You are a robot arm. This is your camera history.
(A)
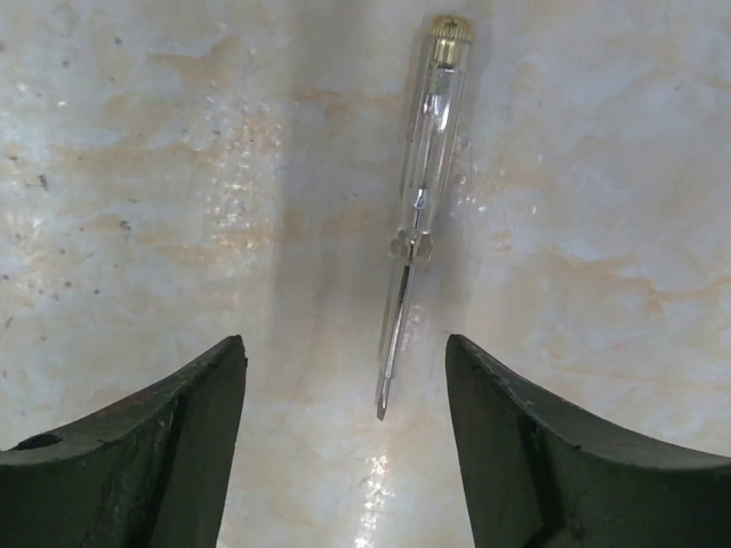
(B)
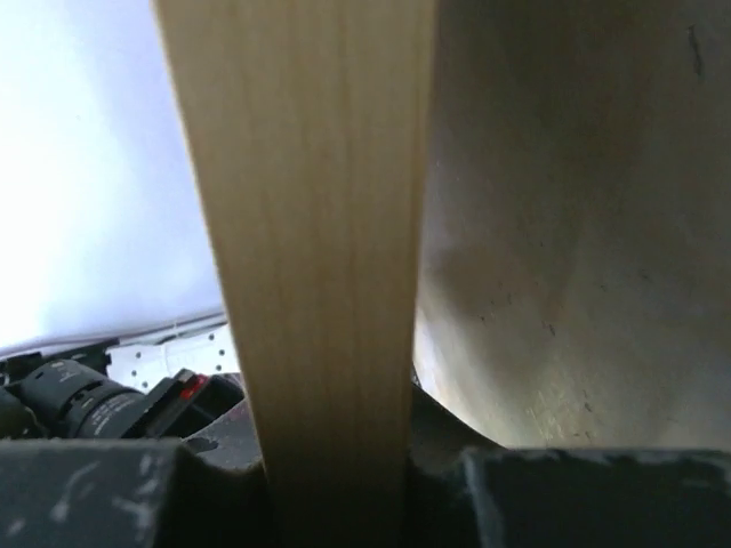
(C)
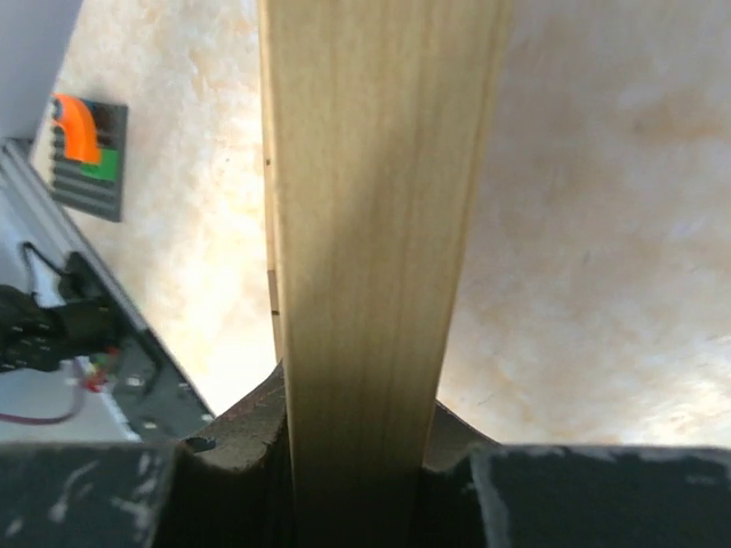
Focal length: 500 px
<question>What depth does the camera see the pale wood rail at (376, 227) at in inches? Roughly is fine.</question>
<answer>Roughly 2 in from the viewpoint.</answer>
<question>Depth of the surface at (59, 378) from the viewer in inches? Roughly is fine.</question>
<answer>Somewhere near 26 in.</answer>
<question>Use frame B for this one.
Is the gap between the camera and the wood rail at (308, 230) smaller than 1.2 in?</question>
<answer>no</answer>
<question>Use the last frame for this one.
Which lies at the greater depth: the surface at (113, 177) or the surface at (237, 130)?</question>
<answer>The surface at (113, 177) lies farther out.</answer>
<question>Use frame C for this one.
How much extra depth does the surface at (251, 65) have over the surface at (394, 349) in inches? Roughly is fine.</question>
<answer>by 15 in</answer>
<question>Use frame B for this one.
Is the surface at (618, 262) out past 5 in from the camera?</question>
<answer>no</answer>
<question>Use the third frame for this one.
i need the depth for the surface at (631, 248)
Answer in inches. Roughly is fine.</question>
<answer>12 in or so.</answer>
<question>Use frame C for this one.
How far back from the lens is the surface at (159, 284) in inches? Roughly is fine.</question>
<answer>I'd say 21 in.</answer>
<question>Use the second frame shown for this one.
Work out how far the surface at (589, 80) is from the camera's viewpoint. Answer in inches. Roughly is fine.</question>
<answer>About 3 in from the camera.</answer>
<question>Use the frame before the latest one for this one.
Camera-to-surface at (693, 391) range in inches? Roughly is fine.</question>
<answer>Roughly 3 in.</answer>
